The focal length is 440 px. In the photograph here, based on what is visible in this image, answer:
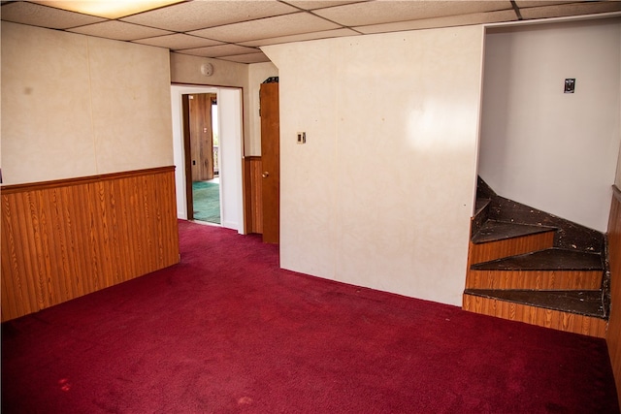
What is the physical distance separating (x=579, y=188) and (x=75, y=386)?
4.42m

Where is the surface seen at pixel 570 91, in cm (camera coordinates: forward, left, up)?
(405, -237, 105)

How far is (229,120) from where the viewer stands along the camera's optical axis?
21.5ft

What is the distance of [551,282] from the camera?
12.3 feet

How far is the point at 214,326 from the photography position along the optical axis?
356cm

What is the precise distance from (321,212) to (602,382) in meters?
2.72

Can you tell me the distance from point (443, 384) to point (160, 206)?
3403 millimetres

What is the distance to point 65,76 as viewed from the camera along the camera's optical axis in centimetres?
386

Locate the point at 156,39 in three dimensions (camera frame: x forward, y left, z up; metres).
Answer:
(4.18, 1.45, 1.58)

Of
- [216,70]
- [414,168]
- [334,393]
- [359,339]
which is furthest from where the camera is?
[216,70]

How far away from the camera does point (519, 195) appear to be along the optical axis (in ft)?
14.7

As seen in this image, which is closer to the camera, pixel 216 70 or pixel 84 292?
pixel 84 292

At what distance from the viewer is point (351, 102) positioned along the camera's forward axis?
4.22 meters

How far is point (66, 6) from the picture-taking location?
3.02 metres

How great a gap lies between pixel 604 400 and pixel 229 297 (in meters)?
2.94

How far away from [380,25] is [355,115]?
865 mm

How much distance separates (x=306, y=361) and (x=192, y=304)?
138 centimetres

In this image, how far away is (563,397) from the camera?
2660 millimetres

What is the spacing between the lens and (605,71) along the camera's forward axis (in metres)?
3.88

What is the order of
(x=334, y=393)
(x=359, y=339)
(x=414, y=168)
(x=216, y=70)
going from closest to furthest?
1. (x=334, y=393)
2. (x=359, y=339)
3. (x=414, y=168)
4. (x=216, y=70)

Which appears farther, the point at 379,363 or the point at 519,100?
the point at 519,100

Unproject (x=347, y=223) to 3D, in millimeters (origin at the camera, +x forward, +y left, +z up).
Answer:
(4461, -376, -166)

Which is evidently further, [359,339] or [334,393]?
[359,339]
